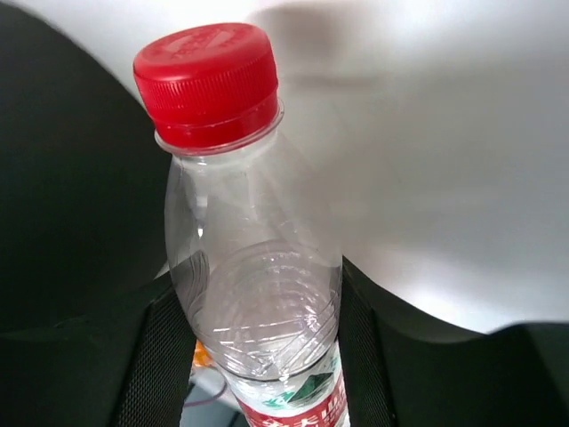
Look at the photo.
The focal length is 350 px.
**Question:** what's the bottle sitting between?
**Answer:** It's between the two black gripper fingers.

**Question:** What's the distance from my viewpoint to the point at x=88, y=230?
**Answer:** 6.3 inches

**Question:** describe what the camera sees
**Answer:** A clear plastic bottle with a red cap and a red, white and green label is between two black ridged gripper fingers, with a blurry pale grey surface behind it and a large dark shape at the left.

**Question:** What's the distance between the point at x=88, y=230 and the red-capped bottle seen at x=253, y=249?
**Answer:** 4.2 inches

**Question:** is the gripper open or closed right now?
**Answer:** The gripper is closed around a bottle.

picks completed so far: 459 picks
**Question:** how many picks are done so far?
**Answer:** 459 picks are done so far.

**Question:** What distance is the point at x=209, y=208 from the camera at?
**Answer:** 3.5 inches

**Question:** Is the separation between the red-capped bottle seen at x=253, y=249 and the camera under 5 inches? (Y/N)
**Answer:** Y

